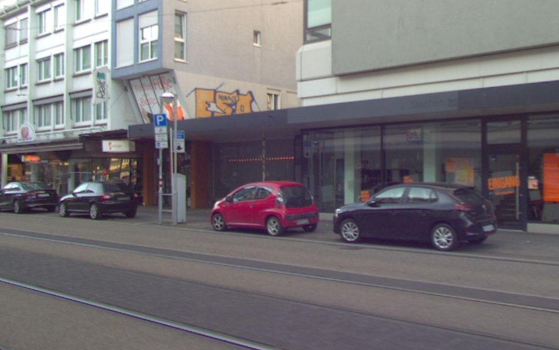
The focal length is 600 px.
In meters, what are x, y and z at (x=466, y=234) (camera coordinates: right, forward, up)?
(3.97, 12.51, -1.22)

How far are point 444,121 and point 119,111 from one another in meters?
18.2

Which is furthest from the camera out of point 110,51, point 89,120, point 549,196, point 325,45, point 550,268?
point 89,120

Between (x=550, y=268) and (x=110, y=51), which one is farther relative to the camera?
(x=110, y=51)

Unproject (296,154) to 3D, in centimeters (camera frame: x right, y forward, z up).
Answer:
(73, 2508, 82)

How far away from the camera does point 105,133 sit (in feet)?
88.8

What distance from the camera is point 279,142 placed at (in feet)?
83.7

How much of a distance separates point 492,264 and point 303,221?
6521 mm

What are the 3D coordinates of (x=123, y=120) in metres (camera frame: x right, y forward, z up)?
(-7.87, 30.35, 2.67)

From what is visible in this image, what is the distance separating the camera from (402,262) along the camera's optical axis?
11.1 m

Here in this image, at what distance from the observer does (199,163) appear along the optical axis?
2844 centimetres

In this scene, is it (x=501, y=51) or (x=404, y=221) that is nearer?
(x=404, y=221)

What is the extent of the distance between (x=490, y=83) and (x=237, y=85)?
15871 millimetres

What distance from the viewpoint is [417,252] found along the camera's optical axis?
42.4ft

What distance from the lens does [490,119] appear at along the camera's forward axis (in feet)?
54.3

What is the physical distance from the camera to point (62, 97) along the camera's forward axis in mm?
33645

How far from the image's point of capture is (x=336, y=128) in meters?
20.4

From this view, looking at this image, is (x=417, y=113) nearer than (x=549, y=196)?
Yes

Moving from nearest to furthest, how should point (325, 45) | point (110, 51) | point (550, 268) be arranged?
point (550, 268) < point (325, 45) < point (110, 51)

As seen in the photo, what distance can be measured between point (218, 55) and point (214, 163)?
17.0ft

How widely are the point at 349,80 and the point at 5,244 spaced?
11.7 meters

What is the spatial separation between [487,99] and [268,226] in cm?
665

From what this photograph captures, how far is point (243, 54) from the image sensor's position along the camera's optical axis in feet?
99.9
